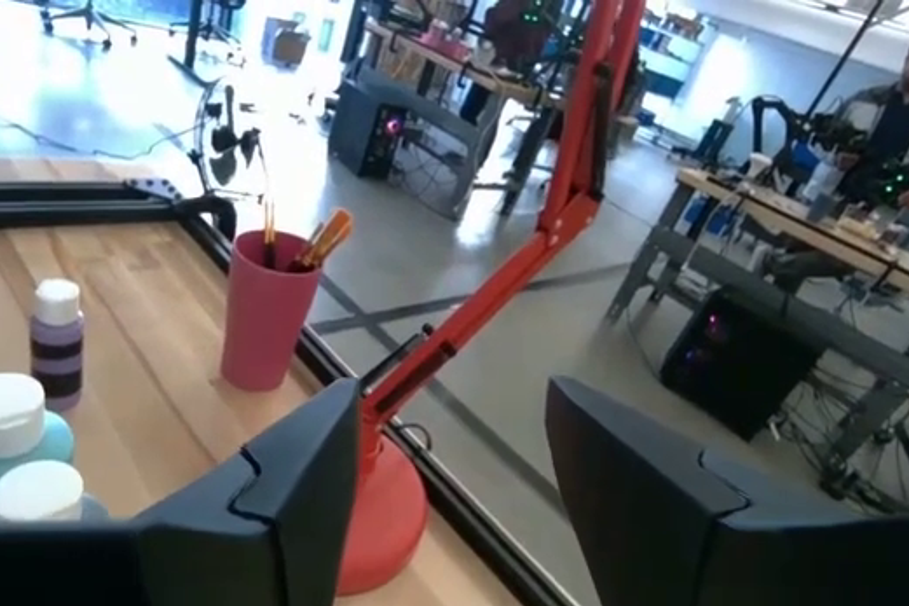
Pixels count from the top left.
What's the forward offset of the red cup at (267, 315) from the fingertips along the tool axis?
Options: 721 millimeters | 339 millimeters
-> 339 millimeters
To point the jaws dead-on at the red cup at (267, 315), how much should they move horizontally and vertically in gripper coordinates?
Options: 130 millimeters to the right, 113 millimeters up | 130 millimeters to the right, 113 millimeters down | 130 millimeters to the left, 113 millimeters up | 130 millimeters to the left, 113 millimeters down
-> 130 millimeters to the left, 113 millimeters down
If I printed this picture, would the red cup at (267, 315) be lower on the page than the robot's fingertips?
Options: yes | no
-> no
